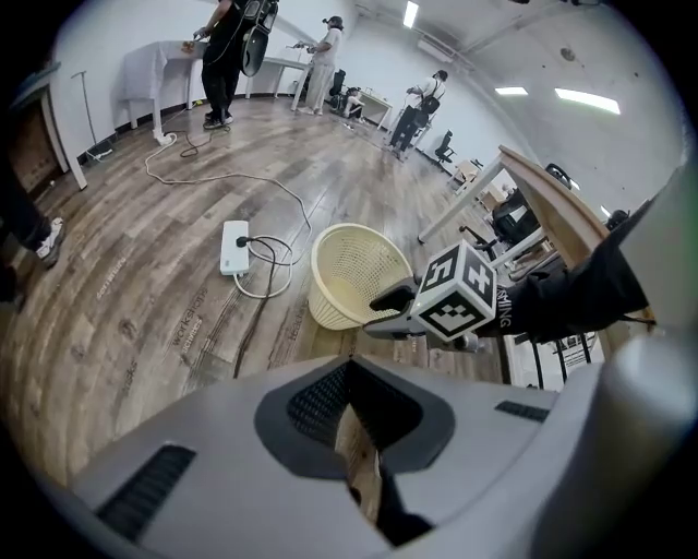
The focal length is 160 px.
Q: how far apart the white power strip seen at <236, 248> and the spot at pixel <446, 151>
A: That's roughly 616.3 cm.
Q: What's the depth to the wastebasket seen at <354, 273>?
A: About 50.9 cm from the camera.
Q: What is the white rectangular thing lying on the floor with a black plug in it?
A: A power strip
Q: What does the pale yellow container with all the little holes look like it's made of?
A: It looks like it's made of plastic.
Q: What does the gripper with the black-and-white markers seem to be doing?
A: Gripping or handling a basket
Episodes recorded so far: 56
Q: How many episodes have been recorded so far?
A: 56 episodes
Q: How far from the camera would you say the spot at pixel <315, 321> is?
A: Roughly 51.3 cm from the viewpoint.
Q: What distance is the white power strip seen at <236, 248> from the camera at?
A: 48.6 cm, roughly.
